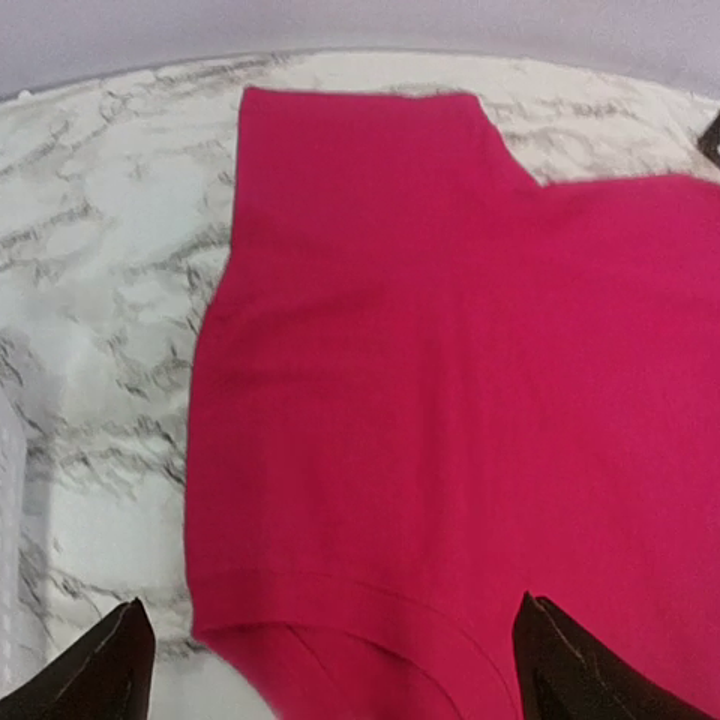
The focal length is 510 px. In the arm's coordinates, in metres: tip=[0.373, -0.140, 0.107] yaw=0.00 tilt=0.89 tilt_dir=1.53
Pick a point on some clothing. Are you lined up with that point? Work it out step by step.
Clothing: pixel (480, 386)
Spot straight below the gripper: (326, 618)
Gap right in the picture ≈ 0.071 m
Gap up in the picture ≈ 0.096 m
Picture right, in the arm's axes = (cos(yaw), sin(yaw)) = (cos(0.00), sin(0.00)) = (1.000, 0.000)
Picture up, in the arm's axes = (-sin(yaw), cos(yaw)) = (0.000, 1.000)
Move = gap right · picture right + gap up · picture up = 0.071 · (1.000, 0.000) + 0.096 · (0.000, 1.000) = (0.071, 0.096) m
New position = tip + move = (0.373, -0.140) + (0.071, 0.096) = (0.444, -0.044) m
Length of the move = √(0.071² + 0.096²) = 0.119 m
Lined up (within 0.02 m)? 0.119 ≥ 0.02, so no
